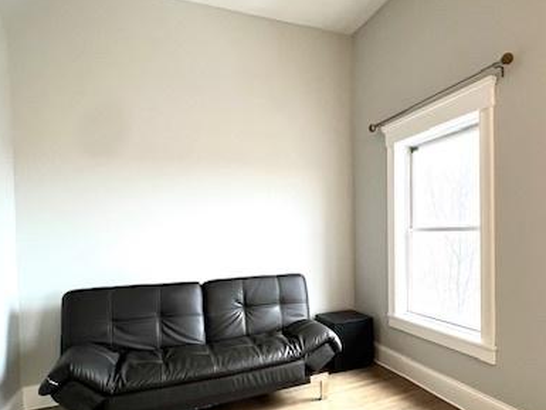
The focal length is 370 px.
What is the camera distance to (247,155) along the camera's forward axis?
11.7 feet

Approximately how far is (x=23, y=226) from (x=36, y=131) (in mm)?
702

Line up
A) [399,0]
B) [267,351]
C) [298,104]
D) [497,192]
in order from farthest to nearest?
[298,104]
[399,0]
[267,351]
[497,192]

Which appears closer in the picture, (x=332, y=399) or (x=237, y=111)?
(x=332, y=399)

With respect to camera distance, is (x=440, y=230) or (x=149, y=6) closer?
(x=440, y=230)

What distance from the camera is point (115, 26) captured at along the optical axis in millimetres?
3398

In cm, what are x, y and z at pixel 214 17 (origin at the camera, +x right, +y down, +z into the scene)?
(-45, -161, 360)

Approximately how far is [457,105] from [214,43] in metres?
2.20

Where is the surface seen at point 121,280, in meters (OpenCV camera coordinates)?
(-1.17, 0.63, 3.22)

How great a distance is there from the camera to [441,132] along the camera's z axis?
272 centimetres

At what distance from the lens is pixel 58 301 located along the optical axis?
122 inches

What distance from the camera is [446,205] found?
8.96 feet

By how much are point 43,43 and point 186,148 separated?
118cm

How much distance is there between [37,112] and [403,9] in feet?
9.58

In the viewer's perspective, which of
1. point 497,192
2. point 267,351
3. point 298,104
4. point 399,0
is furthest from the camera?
point 298,104

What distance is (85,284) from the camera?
10.4 feet

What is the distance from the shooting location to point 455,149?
2.67 metres

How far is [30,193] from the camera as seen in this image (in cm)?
314

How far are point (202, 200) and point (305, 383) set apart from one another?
1770 millimetres

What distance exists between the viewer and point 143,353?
2.68 metres

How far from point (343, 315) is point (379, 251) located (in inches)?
28.1

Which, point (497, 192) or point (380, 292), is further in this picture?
point (380, 292)

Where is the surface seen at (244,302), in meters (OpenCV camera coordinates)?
(-0.21, 0.82, 3.09)
